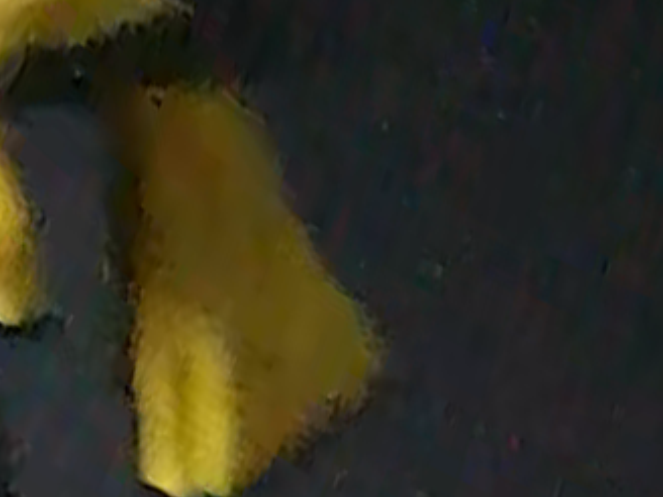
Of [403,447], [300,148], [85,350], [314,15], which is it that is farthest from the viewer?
[85,350]

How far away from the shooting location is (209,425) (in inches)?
24.61

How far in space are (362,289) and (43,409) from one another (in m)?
0.19

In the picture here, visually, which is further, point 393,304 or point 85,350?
point 85,350

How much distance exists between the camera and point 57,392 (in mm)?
642

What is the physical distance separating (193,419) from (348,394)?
93 mm

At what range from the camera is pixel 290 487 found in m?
0.62

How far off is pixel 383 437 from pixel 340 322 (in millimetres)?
53

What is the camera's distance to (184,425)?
0.64 m

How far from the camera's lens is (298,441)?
0.60m

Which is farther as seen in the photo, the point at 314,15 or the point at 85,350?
the point at 85,350

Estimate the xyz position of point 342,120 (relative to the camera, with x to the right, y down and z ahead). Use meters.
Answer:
(0.003, -0.037, 0.456)

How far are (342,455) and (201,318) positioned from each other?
75 millimetres

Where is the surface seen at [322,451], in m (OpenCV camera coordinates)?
(-0.003, 0.077, 0.596)

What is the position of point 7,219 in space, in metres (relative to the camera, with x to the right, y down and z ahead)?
(-0.119, -0.011, 0.596)

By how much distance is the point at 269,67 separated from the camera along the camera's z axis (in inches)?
18.94

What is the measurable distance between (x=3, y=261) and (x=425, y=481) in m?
0.18

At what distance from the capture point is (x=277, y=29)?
0.47 m

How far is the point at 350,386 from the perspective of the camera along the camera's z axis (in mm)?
559

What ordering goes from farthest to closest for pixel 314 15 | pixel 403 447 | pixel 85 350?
1. pixel 85 350
2. pixel 403 447
3. pixel 314 15

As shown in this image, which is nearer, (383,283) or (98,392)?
(383,283)

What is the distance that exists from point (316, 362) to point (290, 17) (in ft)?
0.51

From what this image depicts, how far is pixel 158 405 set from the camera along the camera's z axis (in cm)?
64.2
